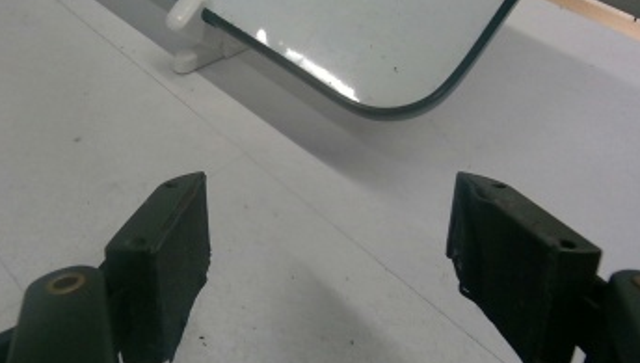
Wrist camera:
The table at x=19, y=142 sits 15.5cm from the camera.
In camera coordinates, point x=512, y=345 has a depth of 8.0cm.
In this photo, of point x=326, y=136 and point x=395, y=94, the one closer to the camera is point x=395, y=94.
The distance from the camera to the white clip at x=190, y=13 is 17.5cm.
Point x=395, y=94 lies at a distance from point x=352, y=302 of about 7.9cm.
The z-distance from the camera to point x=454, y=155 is 19.9cm.
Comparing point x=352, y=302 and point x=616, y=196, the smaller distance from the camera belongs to point x=352, y=302.
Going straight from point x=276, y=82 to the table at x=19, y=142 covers 11.7cm.
